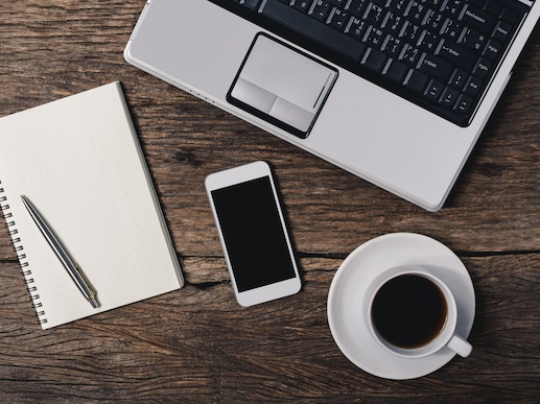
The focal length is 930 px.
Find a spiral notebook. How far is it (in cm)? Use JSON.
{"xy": [80, 204], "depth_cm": 92.4}
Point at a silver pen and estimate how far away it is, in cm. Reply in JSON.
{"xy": [63, 255], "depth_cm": 92.2}
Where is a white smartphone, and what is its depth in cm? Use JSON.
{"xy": [253, 233], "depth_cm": 92.0}
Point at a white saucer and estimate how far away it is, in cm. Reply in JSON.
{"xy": [357, 287], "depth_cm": 91.4}
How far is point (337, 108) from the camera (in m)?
0.870
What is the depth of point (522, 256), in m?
0.927
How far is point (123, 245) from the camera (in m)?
0.925
